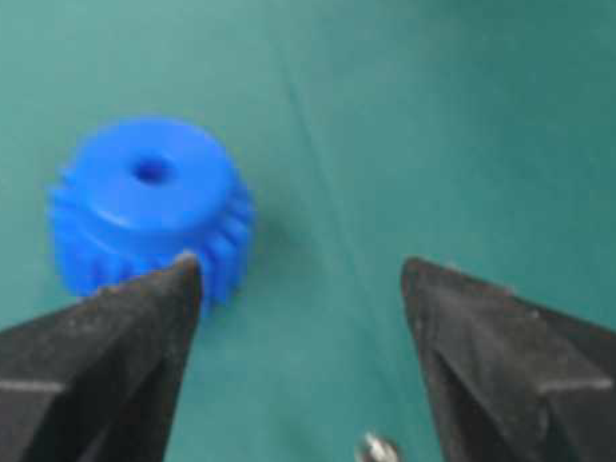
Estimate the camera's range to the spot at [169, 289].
5.1 in
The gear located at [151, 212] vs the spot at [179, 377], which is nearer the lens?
The spot at [179, 377]
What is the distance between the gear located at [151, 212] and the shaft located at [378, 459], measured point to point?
3.9 in
